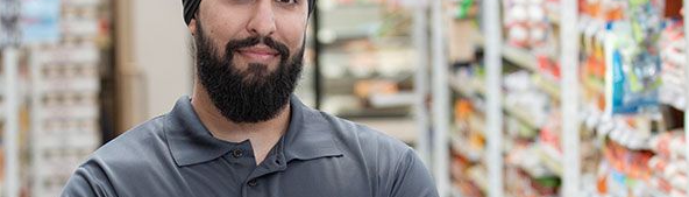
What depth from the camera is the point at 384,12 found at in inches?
421

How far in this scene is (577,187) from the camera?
590 cm

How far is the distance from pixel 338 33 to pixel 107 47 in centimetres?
213

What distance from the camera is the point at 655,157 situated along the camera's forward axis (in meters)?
4.99

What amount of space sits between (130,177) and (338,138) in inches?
14.8

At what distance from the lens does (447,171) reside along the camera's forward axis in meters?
8.87

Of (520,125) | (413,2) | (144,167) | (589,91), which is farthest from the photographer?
(413,2)

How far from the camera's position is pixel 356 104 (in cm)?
1067

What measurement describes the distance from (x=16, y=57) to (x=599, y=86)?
4.60m

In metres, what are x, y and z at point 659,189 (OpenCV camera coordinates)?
(0.98, 0.28, 4.94)

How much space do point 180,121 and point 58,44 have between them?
8509 mm

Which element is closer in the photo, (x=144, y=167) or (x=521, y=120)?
(x=144, y=167)

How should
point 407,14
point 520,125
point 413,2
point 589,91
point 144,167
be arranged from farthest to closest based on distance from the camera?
1. point 407,14
2. point 413,2
3. point 520,125
4. point 589,91
5. point 144,167

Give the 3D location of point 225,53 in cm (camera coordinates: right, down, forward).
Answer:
(-19, -7, 257)

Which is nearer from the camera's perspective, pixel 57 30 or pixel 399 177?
pixel 399 177

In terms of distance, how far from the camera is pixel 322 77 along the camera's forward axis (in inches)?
418

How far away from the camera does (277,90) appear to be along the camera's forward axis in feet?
8.53

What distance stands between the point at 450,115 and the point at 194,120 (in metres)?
6.19

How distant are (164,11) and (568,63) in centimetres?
592

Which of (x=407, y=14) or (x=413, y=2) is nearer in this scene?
(x=413, y=2)

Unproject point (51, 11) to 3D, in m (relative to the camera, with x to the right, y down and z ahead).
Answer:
(-1.75, -0.52, 9.36)

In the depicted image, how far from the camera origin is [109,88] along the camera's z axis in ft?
39.6

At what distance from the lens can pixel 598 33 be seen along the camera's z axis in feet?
17.6
